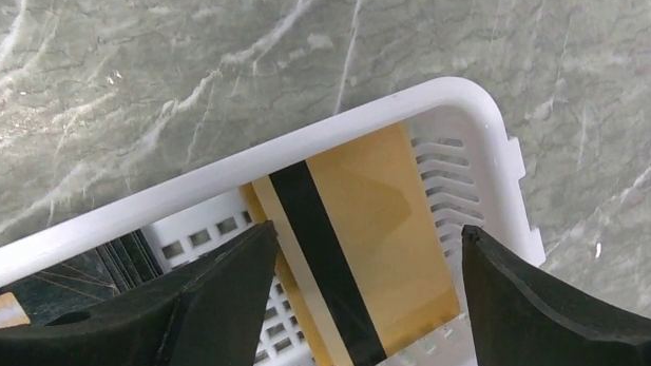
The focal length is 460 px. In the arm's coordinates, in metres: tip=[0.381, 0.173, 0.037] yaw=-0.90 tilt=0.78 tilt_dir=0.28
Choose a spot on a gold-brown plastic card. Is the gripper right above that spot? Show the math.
Gold-brown plastic card: at (391, 206)
Spot straight below the gripper: (350, 221)
Error right in the image ≈ 0.017 m
Error up in the image ≈ 0.005 m
Image right, in the arm's axes = (cos(yaw), sin(yaw)) = (cos(-0.90), sin(-0.90)) = (0.622, -0.783)
Image up, in the arm's axes = (-sin(yaw), cos(yaw)) = (0.783, 0.622)
Move = error right × image right + error up × image up = 0.017 × (0.622, -0.783) + 0.005 × (0.783, 0.622) = (0.014, -0.010) m
Target = tip + move = (0.381, 0.173) + (0.014, -0.010) = (0.395, 0.163) m
Distance to move = √(0.014² + (-0.010)²) = 0.017 m
Lined up (within 0.02 m)? 0.017 < 0.02, so yes
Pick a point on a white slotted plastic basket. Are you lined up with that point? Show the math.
White slotted plastic basket: at (245, 174)
Spot straight below the gripper: (350, 221)
Error right in the image ≈ -0.036 m
Error up in the image ≈ 0.022 m
Image right, in the arm's axes = (cos(yaw), sin(yaw)) = (cos(-0.90), sin(-0.90)) = (0.622, -0.783)
Image up, in the arm's axes = (-sin(yaw), cos(yaw)) = (0.783, 0.622)
Move = error right × image right + error up × image up = -0.036 × (0.622, -0.783) + 0.022 × (0.783, 0.622) = (-0.005, 0.042) m
Target = tip + move = (0.381, 0.173) + (-0.005, 0.042) = (0.376, 0.215) m
Distance to move = √((-0.005)² + 0.042²) = 0.042 m
Lined up (within 0.02 m)? 0.042 ≥ 0.02, so no
